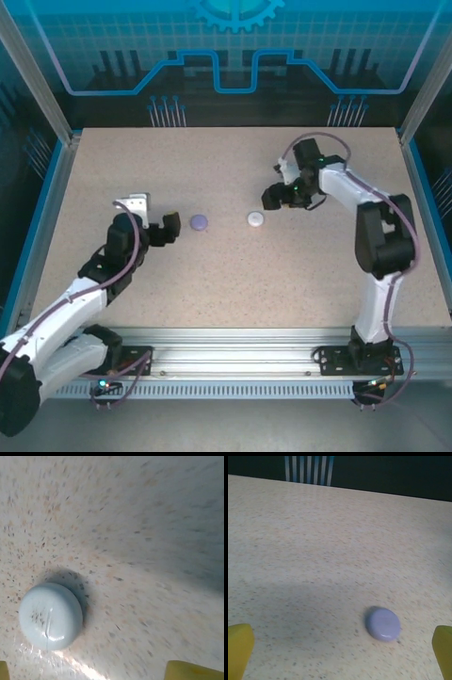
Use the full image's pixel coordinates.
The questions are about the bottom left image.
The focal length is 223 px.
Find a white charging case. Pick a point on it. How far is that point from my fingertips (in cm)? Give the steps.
Where the fingertips would meet: pixel (86, 672), depth ≈ 9.3 cm
White charging case: pixel (50, 616), depth ≈ 15.0 cm
Ahead = object depth − fingertip depth = 15.0 − 9.3 = 5.7 cm
Right of the fingertips ≈ -2.3 cm
Down from the fingertips ≈ -1.6 cm
Total distance = √(ahead² + right² + down²) = √(5.7² + (-2.3)² + (-1.6)²) = 6.4 cm
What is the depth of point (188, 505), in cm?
12.8
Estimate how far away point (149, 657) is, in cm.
14.7
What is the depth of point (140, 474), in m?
0.137
